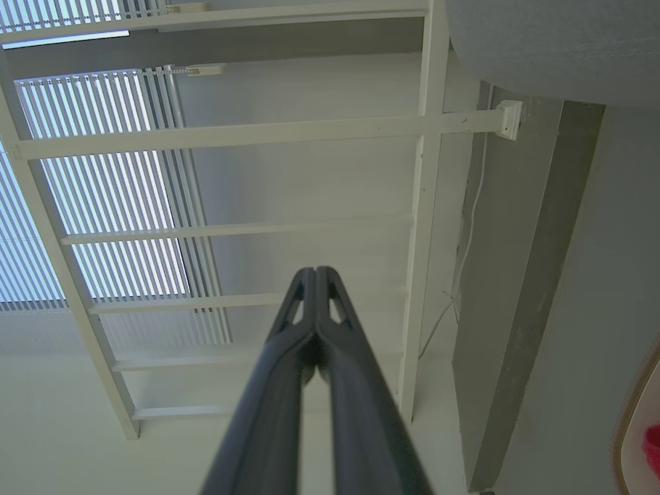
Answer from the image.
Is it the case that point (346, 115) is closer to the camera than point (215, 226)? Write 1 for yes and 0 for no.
0

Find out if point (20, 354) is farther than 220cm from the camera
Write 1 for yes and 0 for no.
0

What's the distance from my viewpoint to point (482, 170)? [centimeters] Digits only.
84.5

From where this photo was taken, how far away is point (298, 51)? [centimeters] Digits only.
78.6

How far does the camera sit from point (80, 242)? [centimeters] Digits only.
79.4

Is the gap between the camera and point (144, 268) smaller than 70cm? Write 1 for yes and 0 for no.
0

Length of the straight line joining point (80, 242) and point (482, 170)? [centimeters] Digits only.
95.3

